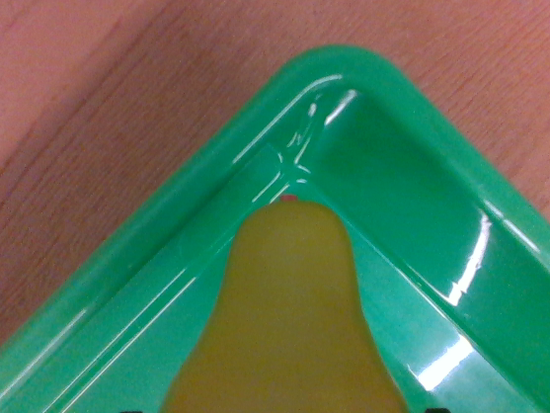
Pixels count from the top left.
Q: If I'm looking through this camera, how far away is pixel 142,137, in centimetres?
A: 29.6 centimetres
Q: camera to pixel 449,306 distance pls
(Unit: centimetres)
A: 30.5 centimetres
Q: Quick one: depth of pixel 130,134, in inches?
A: 11.6 inches
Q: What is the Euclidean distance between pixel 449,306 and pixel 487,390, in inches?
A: 2.1 inches
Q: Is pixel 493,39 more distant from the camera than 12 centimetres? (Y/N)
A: Y
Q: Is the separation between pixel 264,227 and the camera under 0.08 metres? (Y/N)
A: N
